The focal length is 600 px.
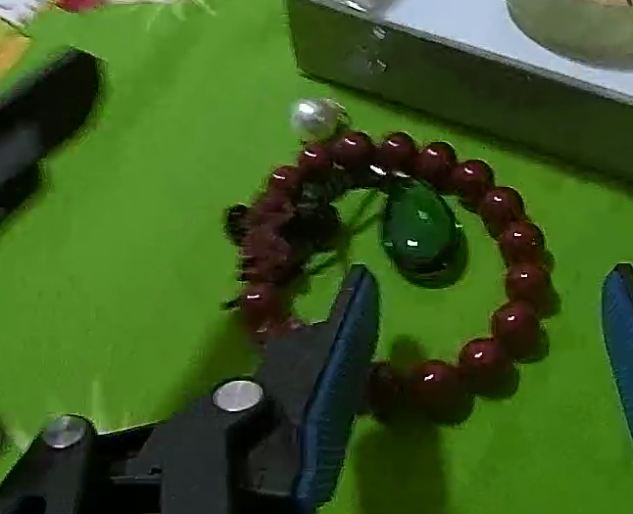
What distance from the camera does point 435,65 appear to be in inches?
6.38

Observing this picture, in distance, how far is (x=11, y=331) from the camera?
0.535 ft

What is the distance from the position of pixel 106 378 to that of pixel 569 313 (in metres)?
0.119

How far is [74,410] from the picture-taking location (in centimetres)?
14.7

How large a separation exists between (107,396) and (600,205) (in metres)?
0.142

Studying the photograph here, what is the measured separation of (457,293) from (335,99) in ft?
0.265

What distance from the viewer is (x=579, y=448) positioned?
0.121m

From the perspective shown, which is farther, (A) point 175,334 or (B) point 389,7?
(B) point 389,7

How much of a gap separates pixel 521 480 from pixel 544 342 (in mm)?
35

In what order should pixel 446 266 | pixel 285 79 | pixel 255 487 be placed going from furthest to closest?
pixel 285 79, pixel 446 266, pixel 255 487

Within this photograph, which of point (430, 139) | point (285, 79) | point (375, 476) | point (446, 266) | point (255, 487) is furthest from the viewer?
point (285, 79)

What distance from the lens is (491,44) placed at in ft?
0.644

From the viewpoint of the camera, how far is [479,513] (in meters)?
0.119

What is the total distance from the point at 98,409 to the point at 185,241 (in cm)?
5.4

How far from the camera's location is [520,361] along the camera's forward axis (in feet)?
0.445

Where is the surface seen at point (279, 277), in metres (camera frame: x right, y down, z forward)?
(-0.009, 0.005, 0.155)

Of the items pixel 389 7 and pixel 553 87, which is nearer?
pixel 553 87

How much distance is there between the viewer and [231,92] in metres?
0.203

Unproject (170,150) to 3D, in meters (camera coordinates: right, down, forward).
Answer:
(-0.048, -0.032, 0.192)

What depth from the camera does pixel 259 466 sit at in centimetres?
7.7

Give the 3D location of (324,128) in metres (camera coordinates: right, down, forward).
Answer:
(0.002, -0.038, 0.180)

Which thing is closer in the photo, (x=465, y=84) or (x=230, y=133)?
(x=465, y=84)

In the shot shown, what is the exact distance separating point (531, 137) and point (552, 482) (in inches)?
3.81
